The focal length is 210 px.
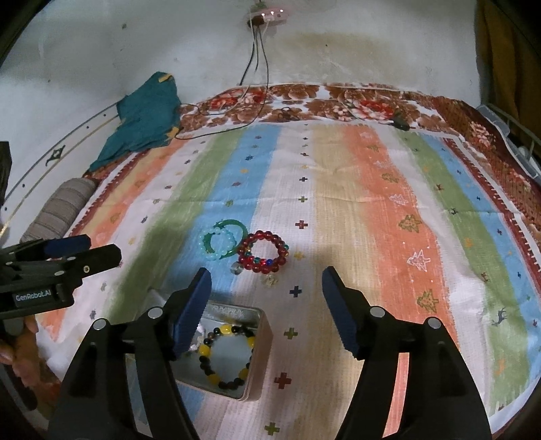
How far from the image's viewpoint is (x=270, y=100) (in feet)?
2.656

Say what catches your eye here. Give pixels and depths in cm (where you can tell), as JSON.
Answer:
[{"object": "black-and-yellow bracelet", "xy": [227, 355]}, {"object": "tin", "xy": [260, 342], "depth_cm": 16.3}]

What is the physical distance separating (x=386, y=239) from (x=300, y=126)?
48.3 cm

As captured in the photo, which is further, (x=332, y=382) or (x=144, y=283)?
(x=144, y=283)

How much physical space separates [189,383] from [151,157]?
0.721 m

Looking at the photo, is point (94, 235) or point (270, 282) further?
point (94, 235)

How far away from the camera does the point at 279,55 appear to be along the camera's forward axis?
28.38 inches

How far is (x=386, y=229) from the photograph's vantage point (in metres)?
0.298

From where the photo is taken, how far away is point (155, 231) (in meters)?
0.368

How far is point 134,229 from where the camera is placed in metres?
0.380

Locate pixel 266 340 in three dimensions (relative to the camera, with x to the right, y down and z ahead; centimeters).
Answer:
(-0.3, 12.1, 18.7)

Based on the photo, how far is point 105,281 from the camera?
286mm

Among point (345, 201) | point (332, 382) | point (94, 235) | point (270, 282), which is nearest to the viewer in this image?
point (332, 382)

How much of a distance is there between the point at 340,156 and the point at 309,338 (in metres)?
0.407

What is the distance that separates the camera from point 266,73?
2.632 feet

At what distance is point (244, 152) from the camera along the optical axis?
0.541 meters

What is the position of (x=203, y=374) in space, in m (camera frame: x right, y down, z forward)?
(-0.078, 0.179, 0.185)

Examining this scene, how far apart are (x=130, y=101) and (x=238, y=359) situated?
4.312ft
